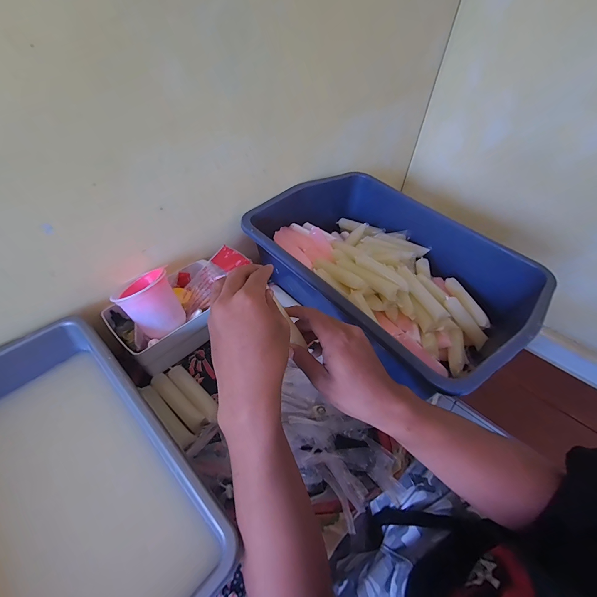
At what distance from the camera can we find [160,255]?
0.509 metres

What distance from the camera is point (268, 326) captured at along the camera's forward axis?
273 millimetres

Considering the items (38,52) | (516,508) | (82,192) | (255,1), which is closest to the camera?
(38,52)

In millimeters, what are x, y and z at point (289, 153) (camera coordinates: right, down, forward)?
(-18, -287, 596)

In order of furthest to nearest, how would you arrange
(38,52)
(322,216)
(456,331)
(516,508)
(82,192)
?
(322,216), (456,331), (82,192), (516,508), (38,52)

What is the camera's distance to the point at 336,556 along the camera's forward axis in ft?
1.626

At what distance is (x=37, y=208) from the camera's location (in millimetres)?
351

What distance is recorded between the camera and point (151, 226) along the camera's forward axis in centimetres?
46.8

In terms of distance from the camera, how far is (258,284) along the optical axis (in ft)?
0.963

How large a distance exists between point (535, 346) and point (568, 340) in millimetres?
91

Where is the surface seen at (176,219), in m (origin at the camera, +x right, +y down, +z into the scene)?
(-0.199, -0.128, 0.490)

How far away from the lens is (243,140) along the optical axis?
510mm

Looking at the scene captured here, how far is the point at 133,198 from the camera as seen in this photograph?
42.3 cm

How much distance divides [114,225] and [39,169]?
10.5 cm

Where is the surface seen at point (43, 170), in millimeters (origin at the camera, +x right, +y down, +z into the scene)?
(-286, -144, 337)

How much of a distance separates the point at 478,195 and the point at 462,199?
53 mm

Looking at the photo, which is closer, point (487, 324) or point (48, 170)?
point (48, 170)

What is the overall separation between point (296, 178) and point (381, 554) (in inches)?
27.15

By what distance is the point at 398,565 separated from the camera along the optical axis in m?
0.434

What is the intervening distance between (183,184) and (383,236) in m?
0.410

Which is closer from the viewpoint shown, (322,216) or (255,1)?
(255,1)

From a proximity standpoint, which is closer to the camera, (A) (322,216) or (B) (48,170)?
(B) (48,170)

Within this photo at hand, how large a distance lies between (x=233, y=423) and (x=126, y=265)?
348 mm
